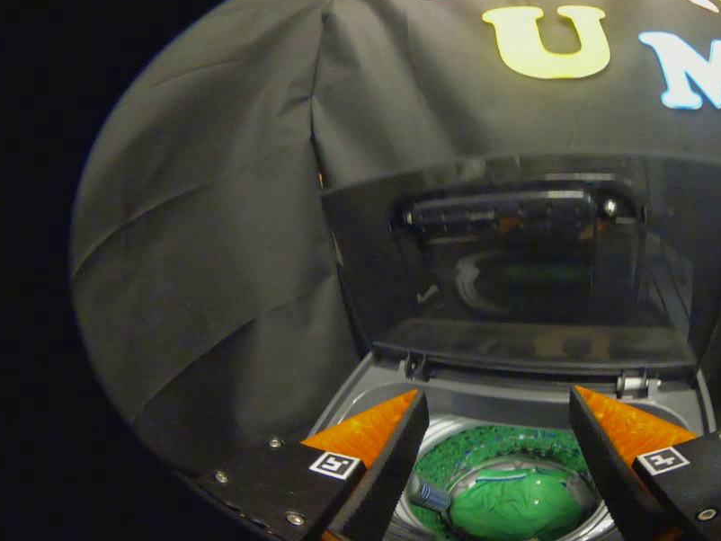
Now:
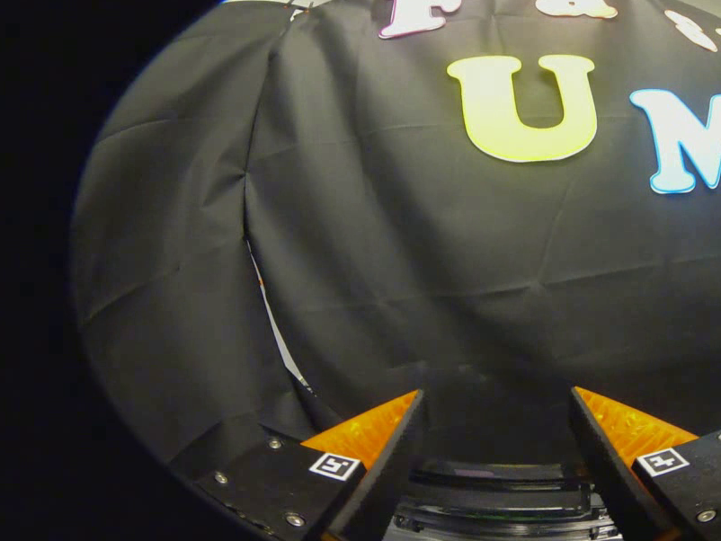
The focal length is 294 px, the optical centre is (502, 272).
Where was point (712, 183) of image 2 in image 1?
[718, 104]
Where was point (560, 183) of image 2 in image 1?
[581, 94]
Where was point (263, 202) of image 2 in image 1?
[328, 113]
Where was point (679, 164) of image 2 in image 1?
[686, 86]
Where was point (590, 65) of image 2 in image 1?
[601, 13]
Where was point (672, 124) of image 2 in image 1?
[678, 57]
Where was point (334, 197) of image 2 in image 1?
[392, 105]
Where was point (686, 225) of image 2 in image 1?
[696, 133]
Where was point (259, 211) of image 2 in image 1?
[323, 120]
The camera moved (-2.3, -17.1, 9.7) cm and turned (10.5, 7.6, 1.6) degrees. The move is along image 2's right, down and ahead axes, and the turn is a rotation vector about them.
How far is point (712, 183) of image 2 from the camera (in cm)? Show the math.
Match in image 1: (718, 104)
Lens distortion: too large to triangulate
Depth by eye: about 53.6 cm
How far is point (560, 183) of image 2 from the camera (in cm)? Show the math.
Match in image 1: (581, 94)
Lens distortion: too large to triangulate
Depth by eye: about 56.0 cm
